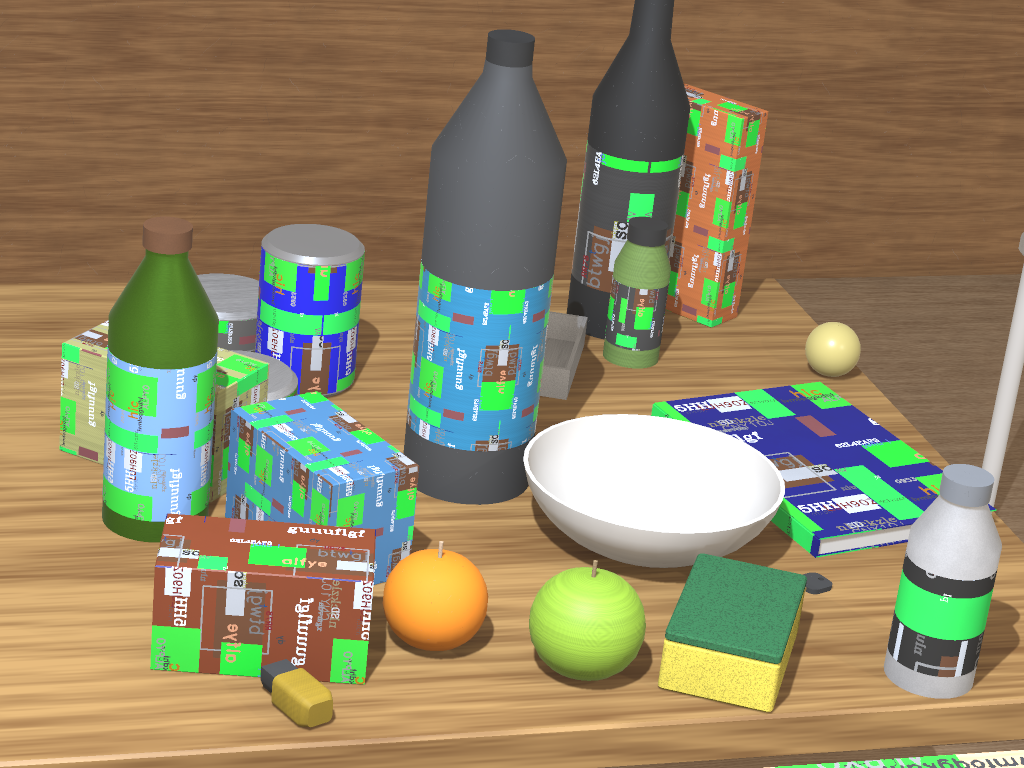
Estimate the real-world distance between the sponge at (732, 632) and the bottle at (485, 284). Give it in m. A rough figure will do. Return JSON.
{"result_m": 0.3}
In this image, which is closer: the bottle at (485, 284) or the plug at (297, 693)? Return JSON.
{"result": "plug"}
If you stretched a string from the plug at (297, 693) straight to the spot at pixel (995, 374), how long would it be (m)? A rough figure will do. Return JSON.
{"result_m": 2.9}
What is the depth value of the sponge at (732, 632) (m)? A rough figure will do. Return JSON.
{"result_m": 1.4}
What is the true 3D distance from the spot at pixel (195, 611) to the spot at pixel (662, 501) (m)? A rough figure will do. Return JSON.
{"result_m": 0.4}
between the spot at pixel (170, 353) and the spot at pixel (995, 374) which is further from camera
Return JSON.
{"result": "spot at pixel (995, 374)"}
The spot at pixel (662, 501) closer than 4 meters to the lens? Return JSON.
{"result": true}
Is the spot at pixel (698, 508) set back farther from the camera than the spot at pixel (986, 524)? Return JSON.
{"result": true}
